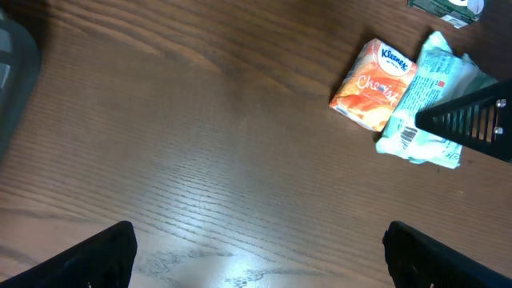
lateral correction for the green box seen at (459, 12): 7.7 in right.
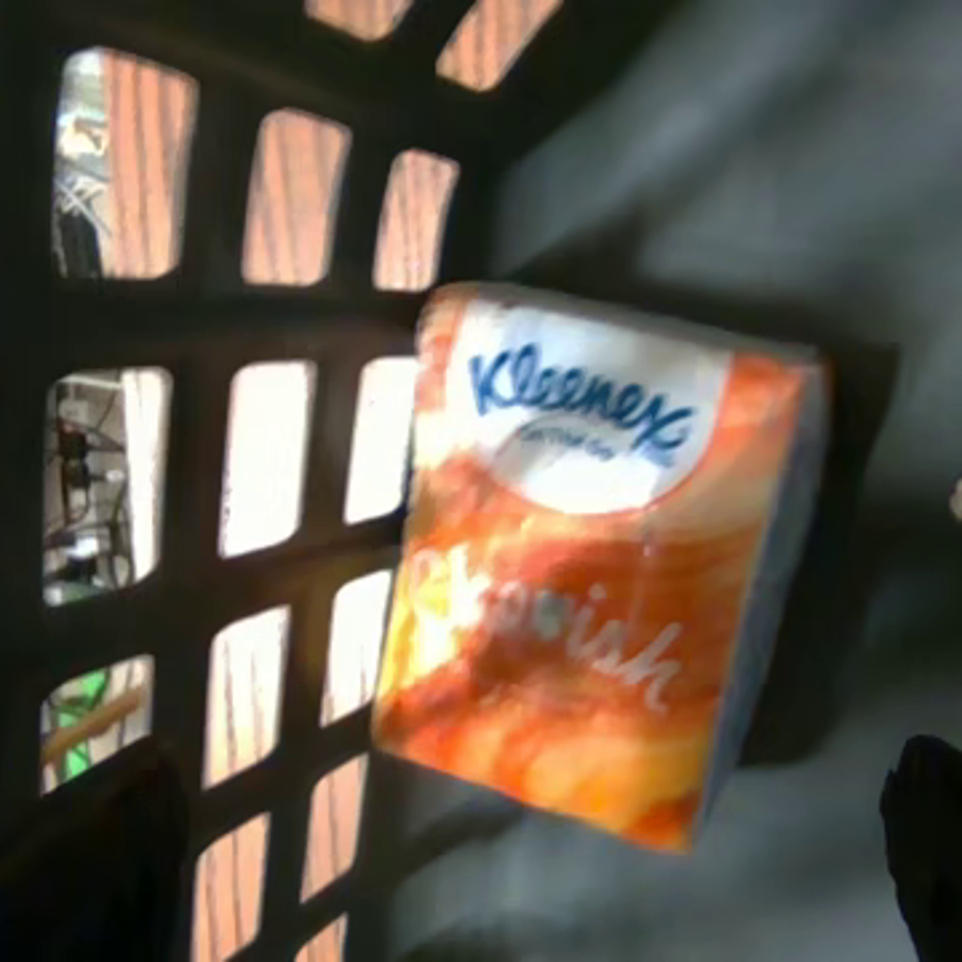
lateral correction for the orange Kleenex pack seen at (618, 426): 0.5 in right.
